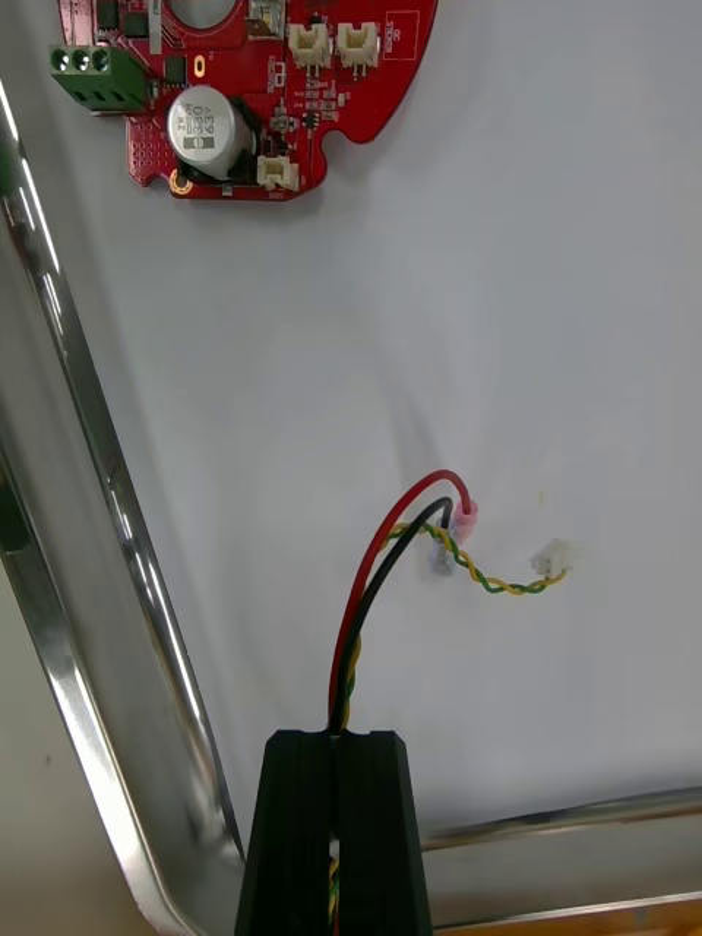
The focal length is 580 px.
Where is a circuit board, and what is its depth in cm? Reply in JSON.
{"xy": [313, 110], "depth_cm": 13.2}
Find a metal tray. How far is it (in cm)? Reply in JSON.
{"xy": [88, 629], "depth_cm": 15.5}
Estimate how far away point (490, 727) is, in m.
0.182
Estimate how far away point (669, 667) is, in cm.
17.4
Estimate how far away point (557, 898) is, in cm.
16.8
